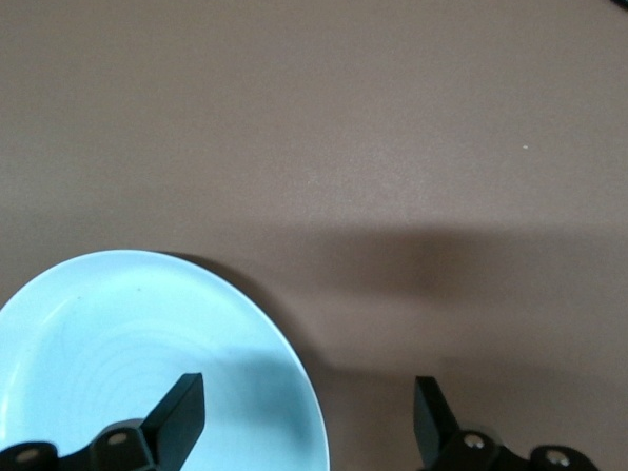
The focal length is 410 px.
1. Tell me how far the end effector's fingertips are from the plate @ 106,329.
The gap from the gripper tips to the plate @ 106,329 is around 10.9 cm.
